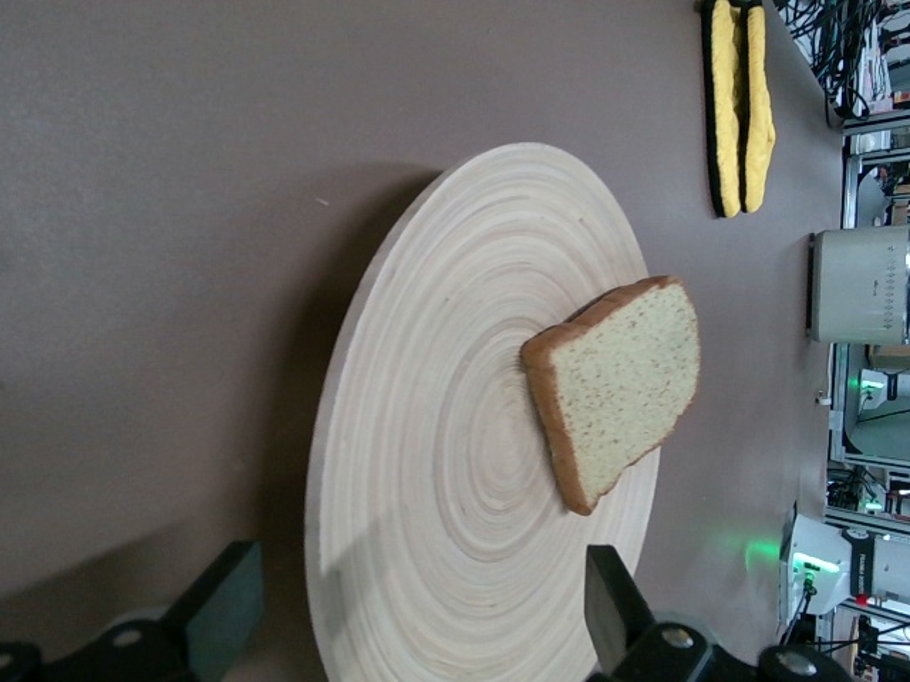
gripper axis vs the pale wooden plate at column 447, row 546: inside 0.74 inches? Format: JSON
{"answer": false}
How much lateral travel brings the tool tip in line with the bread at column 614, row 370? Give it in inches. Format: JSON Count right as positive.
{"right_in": 4.1}
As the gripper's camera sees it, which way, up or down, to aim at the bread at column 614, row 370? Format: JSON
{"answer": "up"}
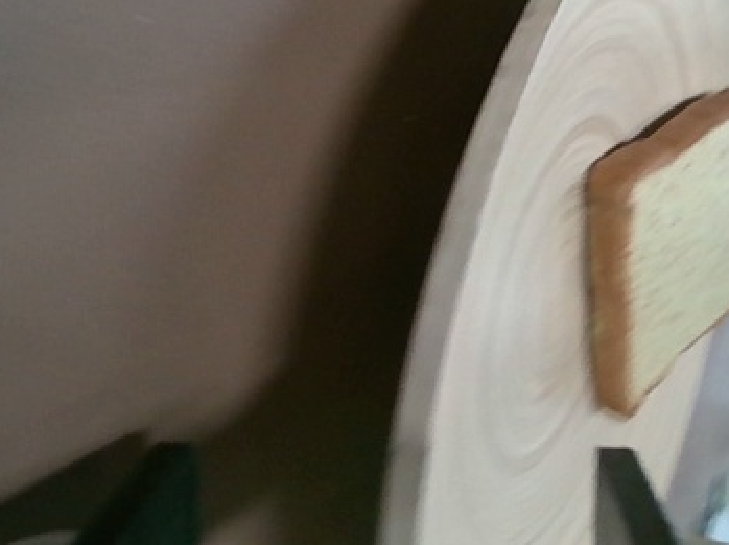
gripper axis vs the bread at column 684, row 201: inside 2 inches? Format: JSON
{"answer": false}
